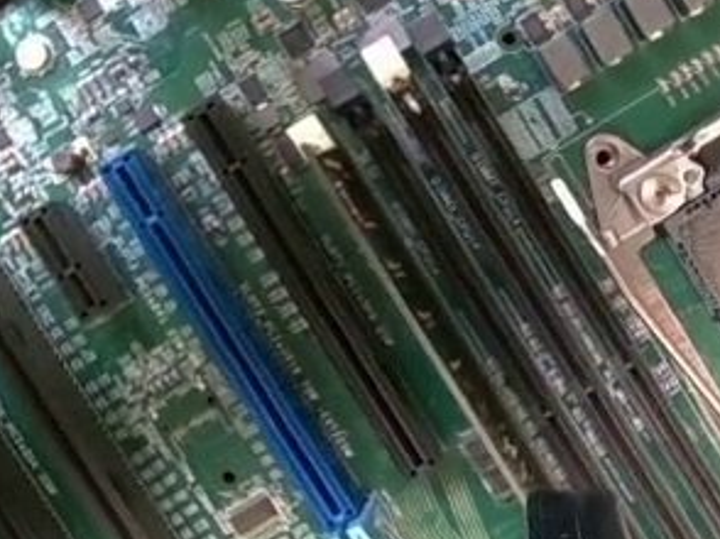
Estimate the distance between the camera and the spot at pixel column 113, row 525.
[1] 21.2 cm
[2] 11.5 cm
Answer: 1
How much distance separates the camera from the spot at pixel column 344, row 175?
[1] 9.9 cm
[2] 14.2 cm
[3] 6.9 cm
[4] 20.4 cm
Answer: 4
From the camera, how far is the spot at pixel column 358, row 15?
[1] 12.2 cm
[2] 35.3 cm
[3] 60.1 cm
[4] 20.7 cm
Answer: 4
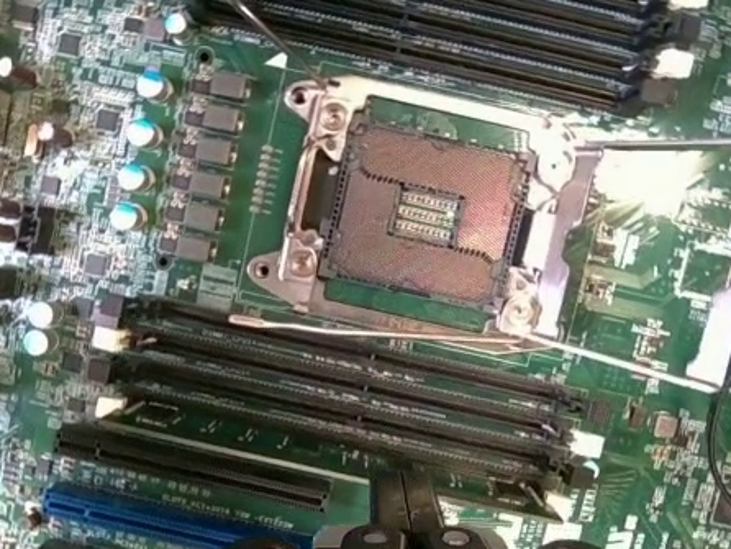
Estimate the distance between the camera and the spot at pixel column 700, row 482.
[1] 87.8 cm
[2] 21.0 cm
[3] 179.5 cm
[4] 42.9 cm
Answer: 2
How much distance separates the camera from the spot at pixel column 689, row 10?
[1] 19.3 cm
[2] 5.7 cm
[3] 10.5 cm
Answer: 1
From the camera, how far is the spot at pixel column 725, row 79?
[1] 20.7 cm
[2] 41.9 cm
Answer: 1
